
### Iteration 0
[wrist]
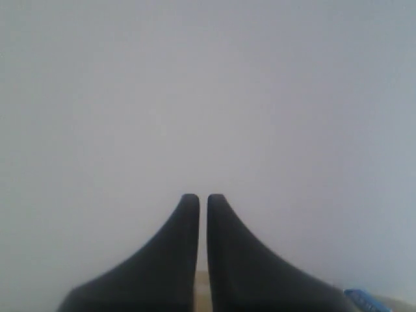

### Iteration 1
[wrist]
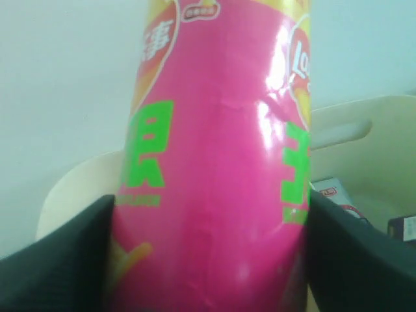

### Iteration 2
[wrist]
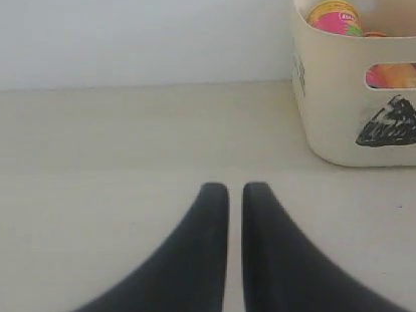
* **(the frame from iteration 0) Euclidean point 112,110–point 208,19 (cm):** 14.4
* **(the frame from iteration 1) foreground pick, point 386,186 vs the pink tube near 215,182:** pink tube near 215,182
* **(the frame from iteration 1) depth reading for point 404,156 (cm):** 31.2
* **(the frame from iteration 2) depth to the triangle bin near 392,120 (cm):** 44.8
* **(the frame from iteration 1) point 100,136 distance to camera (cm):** 24.2
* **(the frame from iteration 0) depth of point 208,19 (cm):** 34.6
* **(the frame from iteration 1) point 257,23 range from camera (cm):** 9.2
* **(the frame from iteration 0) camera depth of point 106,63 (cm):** 35.3
